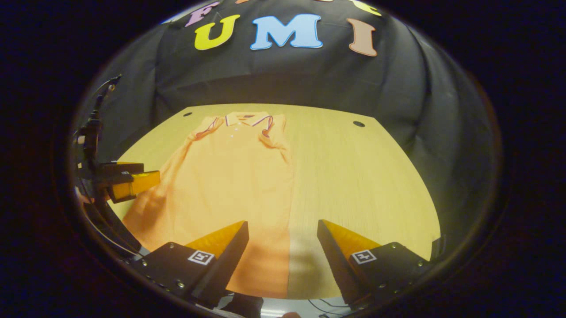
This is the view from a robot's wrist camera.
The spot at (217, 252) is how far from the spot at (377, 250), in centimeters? It's about 11.6 cm.
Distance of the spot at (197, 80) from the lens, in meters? The camera is 0.574 m from the spot at (197, 80).
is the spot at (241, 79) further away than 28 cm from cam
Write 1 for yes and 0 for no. 1
